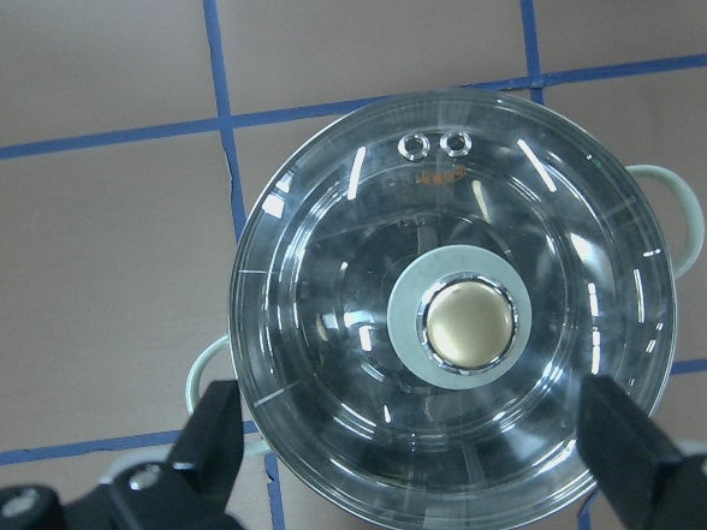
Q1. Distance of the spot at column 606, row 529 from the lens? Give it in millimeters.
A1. 445 millimeters

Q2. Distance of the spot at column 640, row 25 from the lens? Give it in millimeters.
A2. 430 millimeters

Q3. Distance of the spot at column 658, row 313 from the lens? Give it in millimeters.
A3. 302 millimeters

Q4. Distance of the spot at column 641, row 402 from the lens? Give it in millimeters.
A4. 302 millimeters

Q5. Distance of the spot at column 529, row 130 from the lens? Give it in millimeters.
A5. 296 millimeters

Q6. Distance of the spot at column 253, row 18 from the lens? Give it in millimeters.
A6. 436 millimeters

